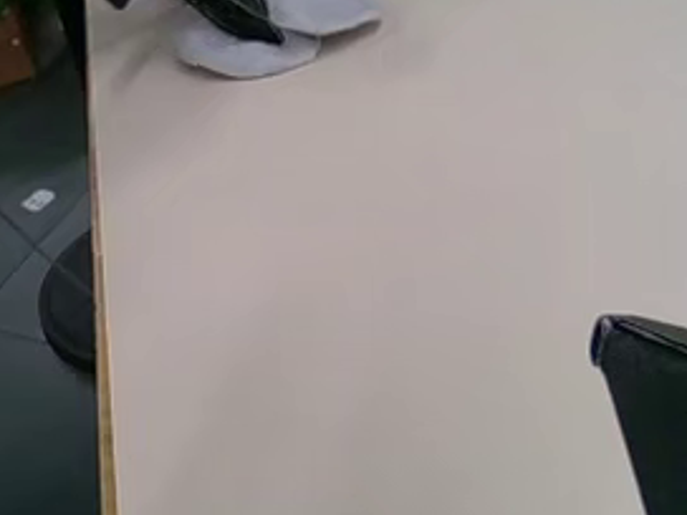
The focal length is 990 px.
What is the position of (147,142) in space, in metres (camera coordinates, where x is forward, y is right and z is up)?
(0.449, -0.091, 0.053)

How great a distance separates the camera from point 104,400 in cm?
32.3

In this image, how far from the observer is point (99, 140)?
1.501 feet

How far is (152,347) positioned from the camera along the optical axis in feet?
1.12

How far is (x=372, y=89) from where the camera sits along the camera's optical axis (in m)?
0.45

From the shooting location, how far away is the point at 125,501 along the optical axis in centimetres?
29.1

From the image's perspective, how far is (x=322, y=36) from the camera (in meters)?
0.50

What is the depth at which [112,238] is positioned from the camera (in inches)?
15.64

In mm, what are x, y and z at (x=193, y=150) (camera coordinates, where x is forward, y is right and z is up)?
(438, -68, 48)

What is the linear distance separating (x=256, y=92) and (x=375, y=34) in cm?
6.9

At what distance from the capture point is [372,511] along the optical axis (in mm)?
276

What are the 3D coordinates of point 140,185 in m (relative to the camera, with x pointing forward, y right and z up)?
(0.424, -0.089, 0.031)

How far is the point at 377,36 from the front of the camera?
0.49m

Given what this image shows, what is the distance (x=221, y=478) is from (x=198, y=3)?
0.26 m
